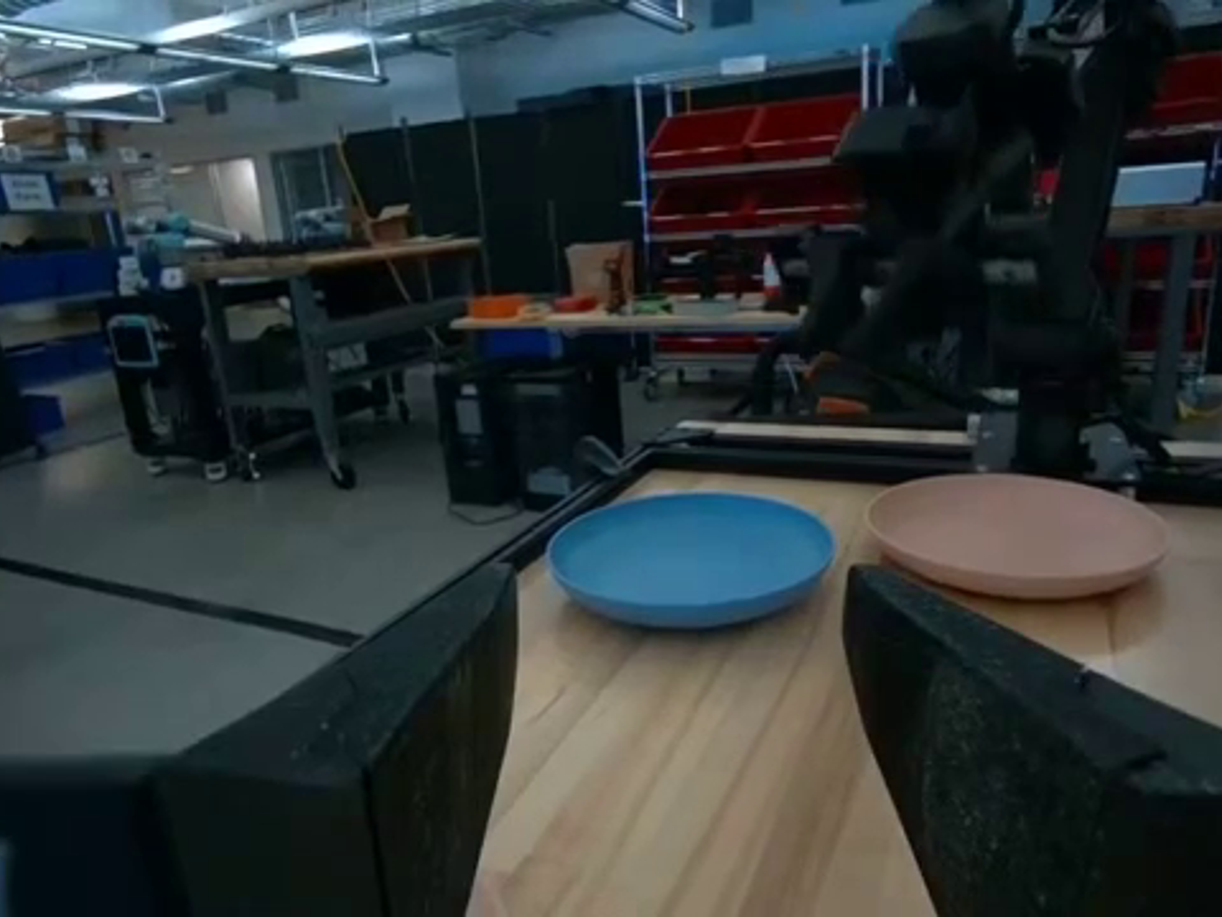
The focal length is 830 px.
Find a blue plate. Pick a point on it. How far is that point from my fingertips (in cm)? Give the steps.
Where the fingertips would meet: pixel (697, 610), depth ≈ 11.0 cm
Blue plate: pixel (681, 559), depth ≈ 60.9 cm
Ahead = object depth - fingertip depth = 60.9 - 11.0 = 49.9 cm
Right of the fingertips ≈ 3.4 cm
Down from the fingertips ≈ 4.9 cm
Distance = √(ahead² + right² + down²) = √(49.9² + 3.4² + 4.9²) = 50.3 cm
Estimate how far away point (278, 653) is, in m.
2.369
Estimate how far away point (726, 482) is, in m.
0.791
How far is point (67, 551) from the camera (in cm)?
328.1
